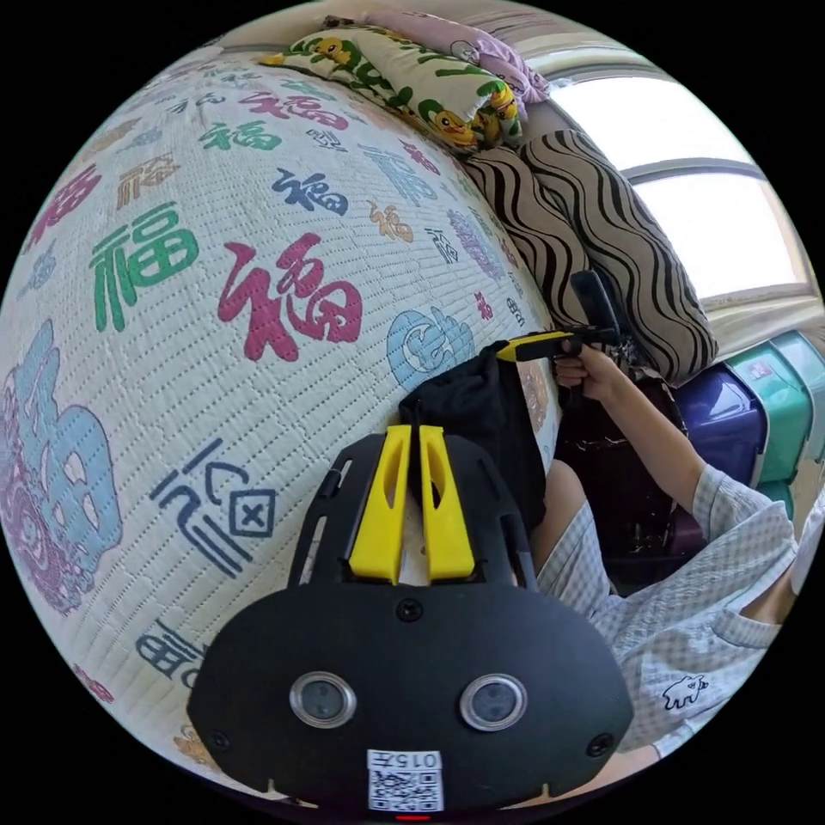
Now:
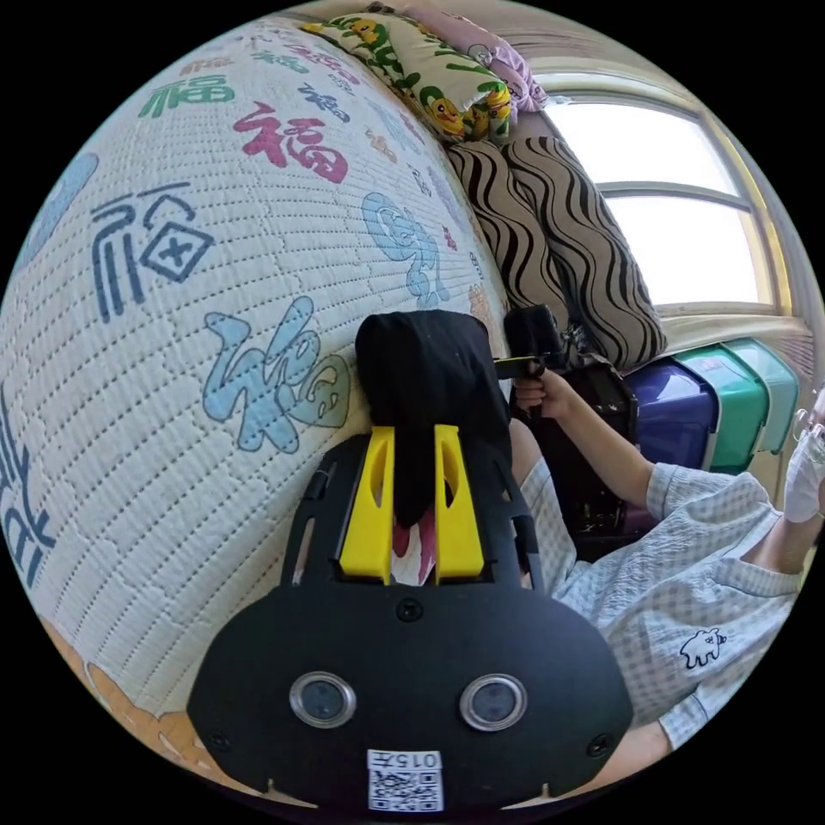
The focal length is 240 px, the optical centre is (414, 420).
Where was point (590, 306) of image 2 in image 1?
[638, 317]
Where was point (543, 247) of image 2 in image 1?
[582, 258]
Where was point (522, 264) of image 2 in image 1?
[563, 280]
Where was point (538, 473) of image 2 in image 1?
[580, 519]
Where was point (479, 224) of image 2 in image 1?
[512, 244]
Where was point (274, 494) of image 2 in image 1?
hidden
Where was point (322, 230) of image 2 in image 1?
[359, 418]
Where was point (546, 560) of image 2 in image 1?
[579, 601]
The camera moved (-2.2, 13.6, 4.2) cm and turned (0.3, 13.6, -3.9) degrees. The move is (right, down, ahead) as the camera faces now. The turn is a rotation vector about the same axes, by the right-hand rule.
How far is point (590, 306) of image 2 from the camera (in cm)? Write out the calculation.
Same point in image 1: (638, 317)
Lens distortion: too large to triangulate
Depth by eye ≈ 77.2 cm
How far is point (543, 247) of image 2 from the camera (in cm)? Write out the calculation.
Same point in image 1: (582, 258)
Lens distortion: too large to triangulate
Depth by eye ≈ 72.9 cm
